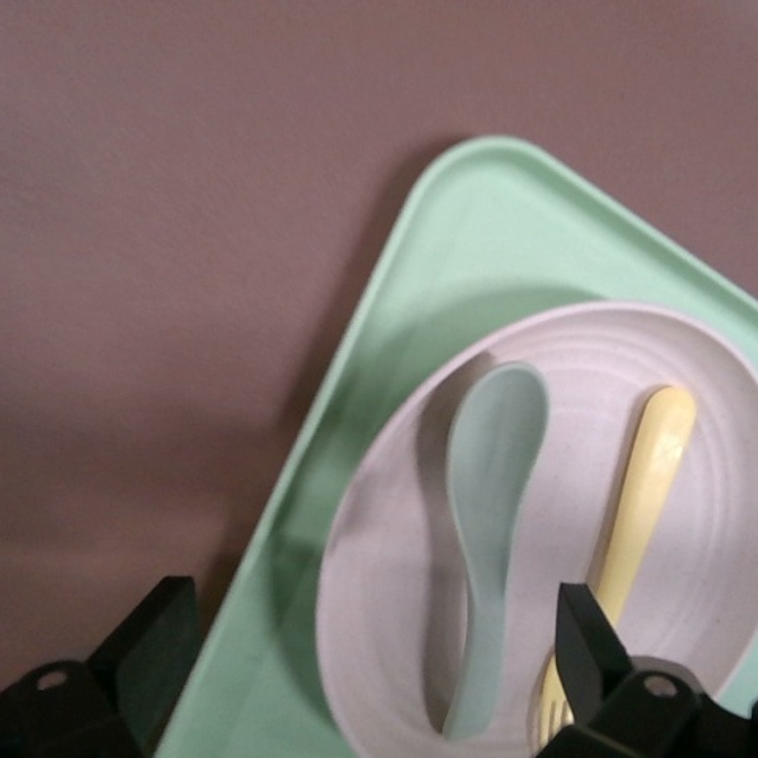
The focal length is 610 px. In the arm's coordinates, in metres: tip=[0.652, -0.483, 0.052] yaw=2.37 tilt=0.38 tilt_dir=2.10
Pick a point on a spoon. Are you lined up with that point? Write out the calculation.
Spoon: at (499, 422)
Going straight down, the gripper lands at: (341, 556)
Offset right in the picture ≈ 0.054 m
Offset up in the picture ≈ 0.040 m
Picture right, in the arm's axes = (cos(yaw), sin(yaw)) = (cos(2.37), sin(2.37)) = (-0.717, 0.697)
Picture up, in the arm's axes = (-sin(yaw), cos(yaw)) = (-0.697, -0.717)
Move = offset right * picture right + offset up * picture up = 0.054 * (-0.717, 0.697) + 0.040 * (-0.697, -0.717) = (-0.067, 0.009) m
Goal = tip + move = (0.652, -0.483) + (-0.067, 0.009) = (0.585, -0.474) m
Distance to move = sqrt((-0.067)^2 + 0.009^2) = 0.068 m
Lined up (within 0.02 m)? 0.068 >= 0.02, so no
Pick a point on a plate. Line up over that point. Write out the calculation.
Plate: at (390, 600)
Going straight down, the gripper lands at: (341, 556)
Offset right in the picture ≈ 0.018 m
Offset up in the picture ≈ -0.023 m
Picture right, in the arm's axes = (cos(yaw), sin(yaw)) = (cos(2.37), sin(2.37)) = (-0.717, 0.697)
Picture up, in the arm's axes = (-sin(yaw), cos(yaw)) = (-0.697, -0.717)
Move = offset right * picture right + offset up * picture up = 0.018 * (-0.717, 0.697) + (-0.023) * (-0.697, -0.717) = (0.003, 0.029) m
Goal = tip + move = (0.652, -0.483) + (0.003, 0.029) = (0.655, -0.454) m
Distance to move = sqrt(0.003^2 + 0.029^2) = 0.029 m
Lined up already (within 0.02 m)? 0.029 >= 0.02, so no
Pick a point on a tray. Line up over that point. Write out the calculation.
Tray: at (502, 237)
Going straight down, the gripper lands at: (341, 556)
Offset right in the picture ≈ 0.065 m
Offset up in the picture ≈ 0.102 m
Picture right, in the arm's axes = (cos(yaw), sin(yaw)) = (cos(2.37), sin(2.37)) = (-0.717, 0.697)
Picture up, in the arm's axes = (-sin(yaw), cos(yaw)) = (-0.697, -0.717)
Move = offset right * picture right + offset up * picture up = 0.065 * (-0.717, 0.697) + 0.102 * (-0.697, -0.717) = (-0.118, -0.028) m
Goal = tip + move = (0.652, -0.483) + (-0.118, -0.028) = (0.534, -0.511) m
Distance to move = sqrt((-0.118)^2 + (-0.028)^2) = 0.121 m
Lined up already (within 0.02 m)? 0.121 >= 0.02, so no
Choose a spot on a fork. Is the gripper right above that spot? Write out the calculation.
Fork: at (668, 417)
Going straight down, the gripper lands at: (341, 556)
Offset right in the picture ≈ 0.128 m
Offset up in the picture ≈ 0.035 m
Picture right, in the arm's axes = (cos(yaw), sin(yaw)) = (cos(2.37), sin(2.37)) = (-0.717, 0.697)
Picture up, in the arm's axes = (-sin(yaw), cos(yaw)) = (-0.697, -0.717)
Move = offset right * picture right + offset up * picture up = 0.128 * (-0.717, 0.697) + 0.035 * (-0.697, -0.717) = (-0.116, 0.064) m
Goal = tip + move = (0.652, -0.483) + (-0.116, 0.064) = (0.536, -0.419) m
Distance to move = sqrt((-0.116)^2 + 0.064^2) = 0.132 m
Lined up (within 0.02 m)? 0.132 >= 0.02, so no
